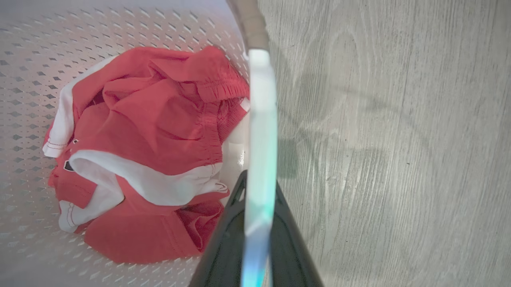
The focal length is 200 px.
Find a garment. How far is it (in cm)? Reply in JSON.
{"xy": [151, 111], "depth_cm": 16.3}
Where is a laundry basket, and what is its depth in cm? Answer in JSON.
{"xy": [61, 34], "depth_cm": 17.0}
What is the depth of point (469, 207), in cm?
21.4
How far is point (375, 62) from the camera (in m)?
0.217
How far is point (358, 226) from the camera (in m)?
0.232
